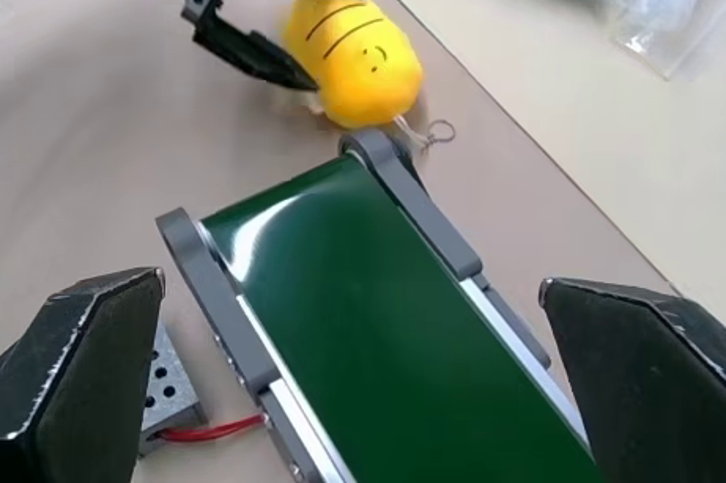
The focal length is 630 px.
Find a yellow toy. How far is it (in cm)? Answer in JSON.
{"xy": [364, 66], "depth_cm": 34.3}
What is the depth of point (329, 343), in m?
0.24
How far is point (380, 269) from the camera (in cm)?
25.5
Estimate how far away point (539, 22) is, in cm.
43.0
